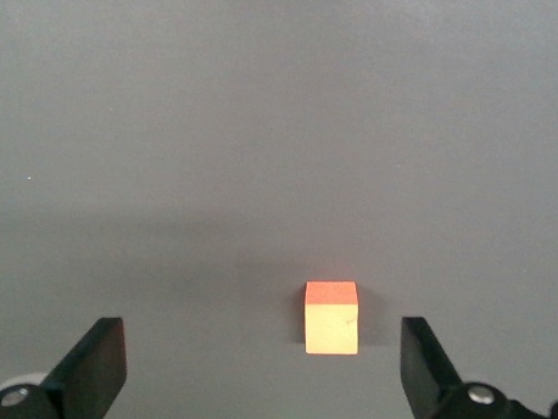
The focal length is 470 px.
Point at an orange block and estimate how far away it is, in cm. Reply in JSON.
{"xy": [331, 300], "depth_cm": 55.4}
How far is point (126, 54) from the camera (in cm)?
56.2
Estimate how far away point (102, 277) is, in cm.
61.7
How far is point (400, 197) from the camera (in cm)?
56.8
